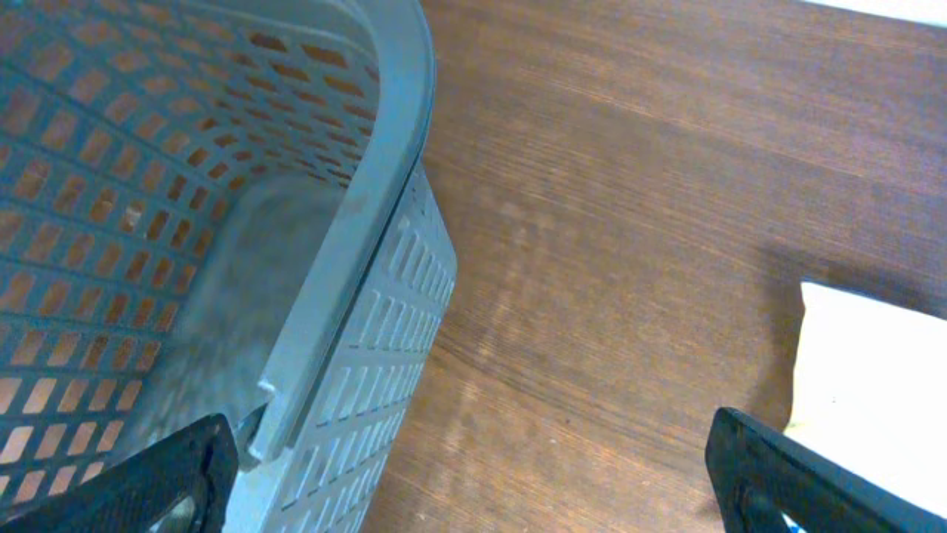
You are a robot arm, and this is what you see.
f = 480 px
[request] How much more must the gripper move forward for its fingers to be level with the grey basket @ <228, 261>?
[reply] 0.327 metres
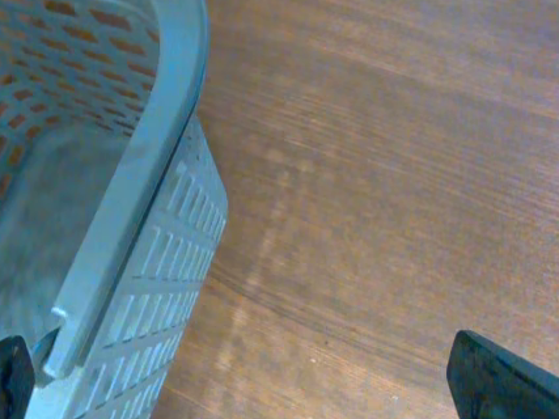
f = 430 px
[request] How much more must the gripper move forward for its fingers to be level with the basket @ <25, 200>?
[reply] 0.326 metres
